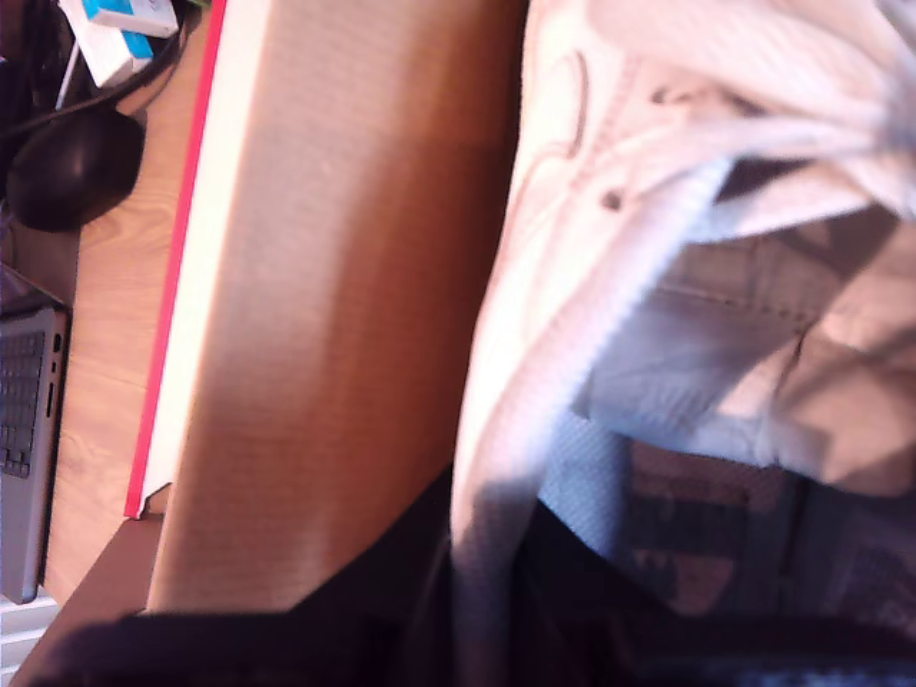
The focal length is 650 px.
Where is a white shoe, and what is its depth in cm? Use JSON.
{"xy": [601, 286], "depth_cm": 9.5}
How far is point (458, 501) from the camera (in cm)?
9.5
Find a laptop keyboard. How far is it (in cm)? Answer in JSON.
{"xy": [22, 415], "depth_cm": 52.6}
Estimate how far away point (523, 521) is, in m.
0.09
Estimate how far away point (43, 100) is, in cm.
55.4
